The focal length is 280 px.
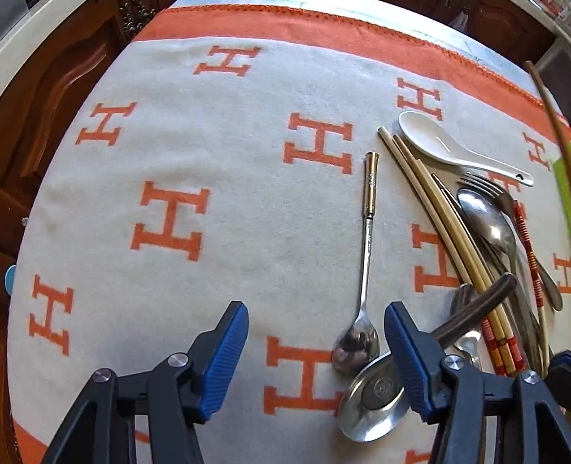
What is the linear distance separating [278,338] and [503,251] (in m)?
0.166

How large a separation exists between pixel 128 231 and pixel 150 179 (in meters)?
0.037

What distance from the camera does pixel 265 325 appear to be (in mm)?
141

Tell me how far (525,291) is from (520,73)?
409 mm

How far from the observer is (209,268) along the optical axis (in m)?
0.148

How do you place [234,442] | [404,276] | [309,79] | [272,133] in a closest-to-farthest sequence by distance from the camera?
1. [234,442]
2. [404,276]
3. [272,133]
4. [309,79]

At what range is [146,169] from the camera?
0.165m

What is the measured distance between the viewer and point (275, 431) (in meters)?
0.121

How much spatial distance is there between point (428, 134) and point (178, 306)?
0.211 m

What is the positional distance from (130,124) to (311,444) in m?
0.246

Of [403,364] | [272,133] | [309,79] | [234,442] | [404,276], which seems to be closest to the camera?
[403,364]

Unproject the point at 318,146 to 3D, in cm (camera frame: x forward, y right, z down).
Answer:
(17.9, 2.2, -5.8)

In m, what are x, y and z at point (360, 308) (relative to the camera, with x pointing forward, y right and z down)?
(0.146, 0.042, 0.043)

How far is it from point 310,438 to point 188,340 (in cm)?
8.6

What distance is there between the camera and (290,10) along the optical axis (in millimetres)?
243

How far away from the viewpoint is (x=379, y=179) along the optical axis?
0.175 m

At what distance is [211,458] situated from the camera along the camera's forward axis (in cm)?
11.2

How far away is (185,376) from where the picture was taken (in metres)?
0.073

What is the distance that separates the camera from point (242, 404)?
0.126m

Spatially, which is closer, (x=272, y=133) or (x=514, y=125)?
(x=272, y=133)

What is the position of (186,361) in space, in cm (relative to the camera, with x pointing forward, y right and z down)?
(7.7, -3.2, 4.1)

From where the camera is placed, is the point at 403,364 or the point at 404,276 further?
the point at 404,276

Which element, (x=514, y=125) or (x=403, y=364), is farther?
(x=514, y=125)
